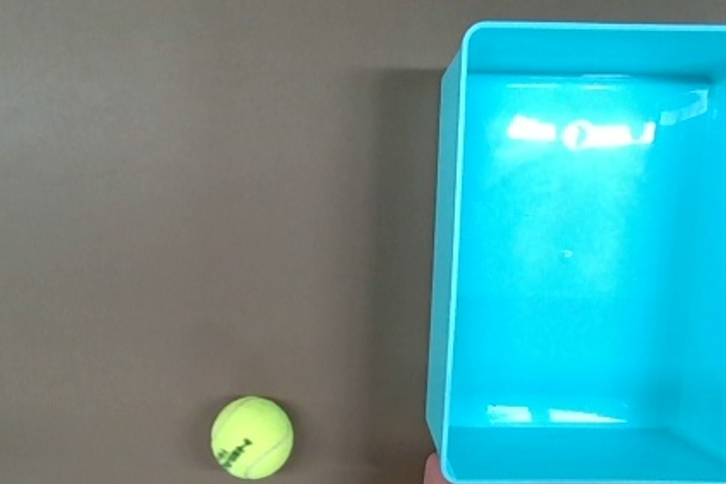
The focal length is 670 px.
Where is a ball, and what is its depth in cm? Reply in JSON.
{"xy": [251, 431], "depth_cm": 50.3}
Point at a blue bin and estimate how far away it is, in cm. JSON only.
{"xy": [620, 182], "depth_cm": 52.3}
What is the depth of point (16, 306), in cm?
51.3
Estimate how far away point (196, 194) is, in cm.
50.0
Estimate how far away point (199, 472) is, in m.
0.55
